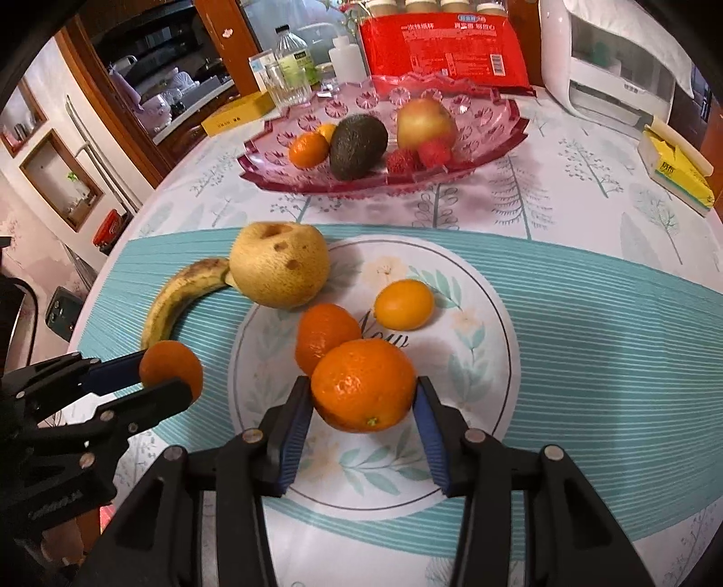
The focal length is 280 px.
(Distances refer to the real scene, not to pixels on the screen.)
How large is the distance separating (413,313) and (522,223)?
5.25 inches

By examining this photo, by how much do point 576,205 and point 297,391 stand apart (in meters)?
0.283

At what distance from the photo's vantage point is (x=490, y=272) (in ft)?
0.599

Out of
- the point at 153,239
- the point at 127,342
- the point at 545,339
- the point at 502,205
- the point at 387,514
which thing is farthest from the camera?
the point at 153,239

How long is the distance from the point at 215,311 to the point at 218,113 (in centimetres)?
59.7

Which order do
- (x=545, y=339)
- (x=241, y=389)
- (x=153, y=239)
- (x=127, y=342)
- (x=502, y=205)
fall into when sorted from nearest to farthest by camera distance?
(x=545, y=339)
(x=241, y=389)
(x=502, y=205)
(x=127, y=342)
(x=153, y=239)

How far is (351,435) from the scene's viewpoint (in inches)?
6.05

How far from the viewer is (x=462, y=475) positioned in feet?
0.209

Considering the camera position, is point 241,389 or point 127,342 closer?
point 241,389

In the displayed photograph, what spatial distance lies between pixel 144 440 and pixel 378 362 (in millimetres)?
246

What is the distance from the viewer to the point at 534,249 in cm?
18.3

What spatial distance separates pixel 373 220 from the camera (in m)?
0.230

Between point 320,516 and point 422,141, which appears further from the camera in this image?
point 422,141

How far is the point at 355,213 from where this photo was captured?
0.784 ft

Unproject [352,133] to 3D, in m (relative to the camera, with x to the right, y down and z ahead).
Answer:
(-0.010, -0.169, 0.224)

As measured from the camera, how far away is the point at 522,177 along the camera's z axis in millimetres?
222

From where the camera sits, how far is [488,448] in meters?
0.069

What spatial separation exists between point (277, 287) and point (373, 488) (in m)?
0.134

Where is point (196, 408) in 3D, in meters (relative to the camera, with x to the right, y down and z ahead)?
(-0.134, 0.079, 0.183)

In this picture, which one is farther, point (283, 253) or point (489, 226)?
point (489, 226)

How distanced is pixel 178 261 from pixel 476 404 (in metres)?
0.340

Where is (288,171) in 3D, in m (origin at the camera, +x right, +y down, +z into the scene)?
(-0.072, -0.137, 0.240)

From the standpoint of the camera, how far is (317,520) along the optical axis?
0.429 feet
